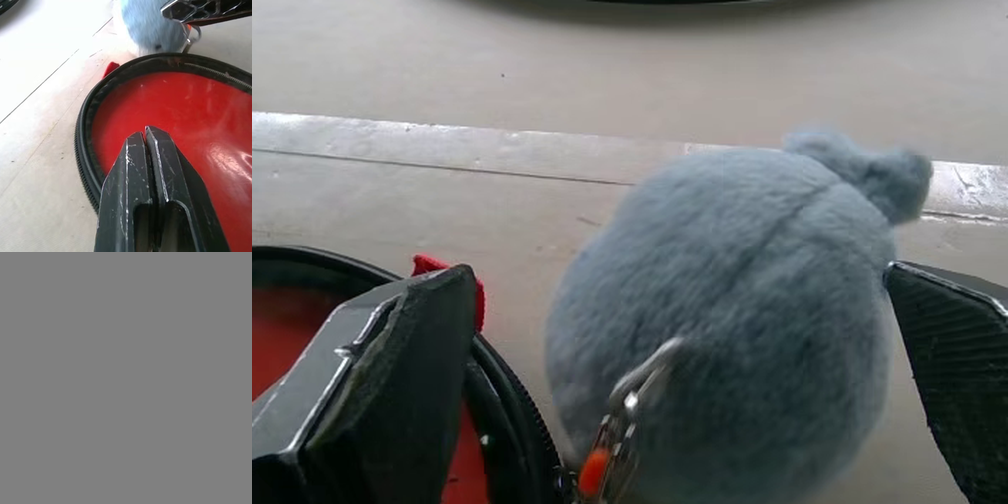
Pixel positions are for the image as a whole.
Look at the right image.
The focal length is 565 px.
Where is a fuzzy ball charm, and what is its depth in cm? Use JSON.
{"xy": [736, 323], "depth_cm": 8.8}
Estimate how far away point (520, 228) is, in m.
0.172
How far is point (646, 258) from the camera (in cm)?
9.7
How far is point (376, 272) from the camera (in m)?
0.152
